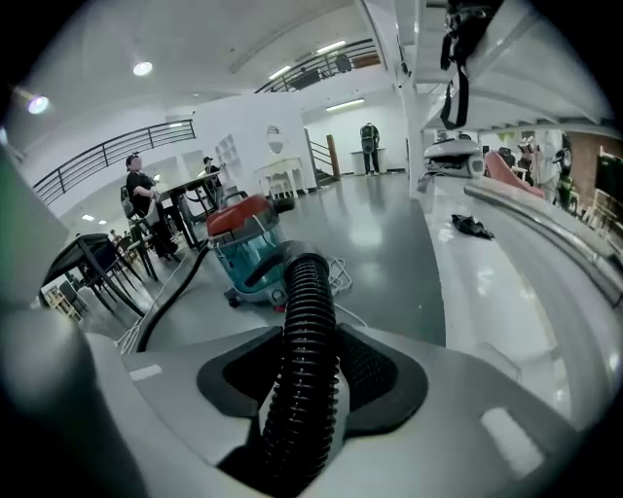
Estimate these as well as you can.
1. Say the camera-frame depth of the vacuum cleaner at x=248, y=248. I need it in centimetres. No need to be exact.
50
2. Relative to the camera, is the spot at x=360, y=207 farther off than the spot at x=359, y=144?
no
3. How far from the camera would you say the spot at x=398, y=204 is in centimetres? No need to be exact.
133
